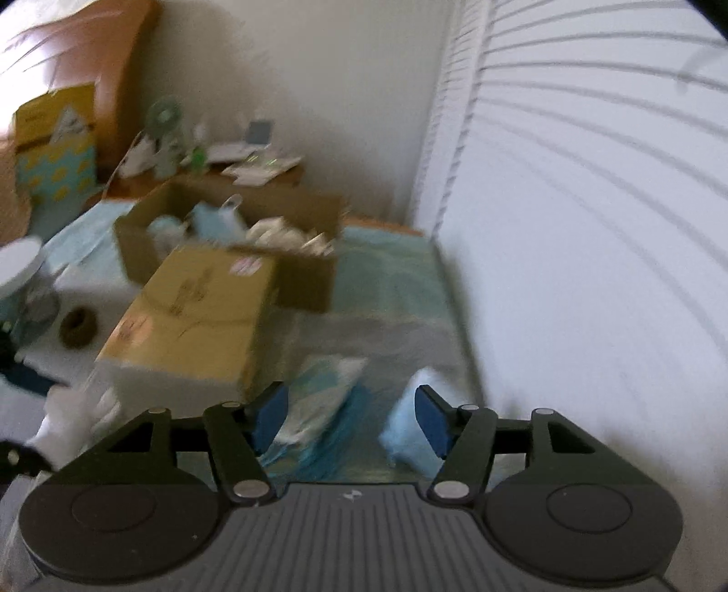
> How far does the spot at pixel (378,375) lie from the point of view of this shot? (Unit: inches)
10.1
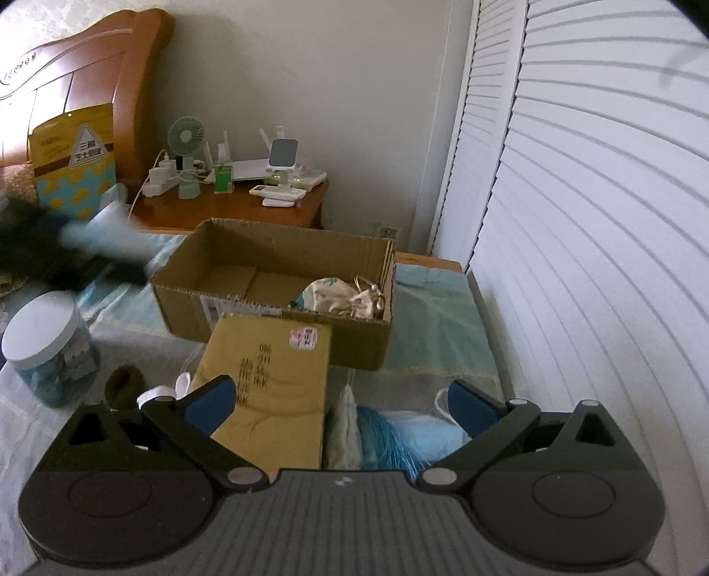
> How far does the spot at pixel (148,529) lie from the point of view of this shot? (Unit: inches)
1.4
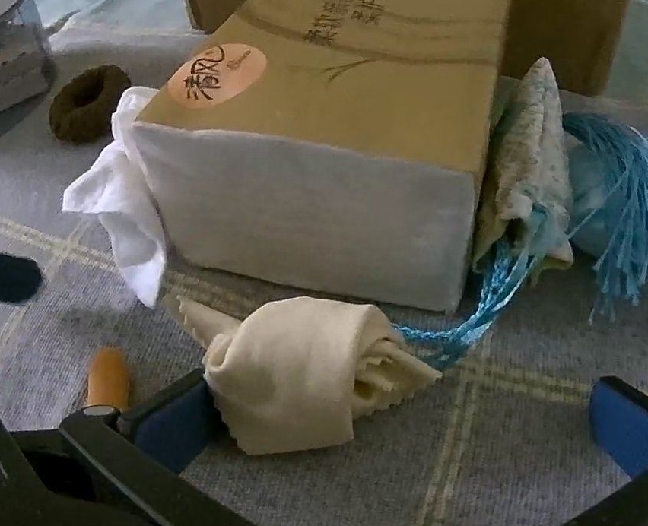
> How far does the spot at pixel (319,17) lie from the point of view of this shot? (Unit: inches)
6.7
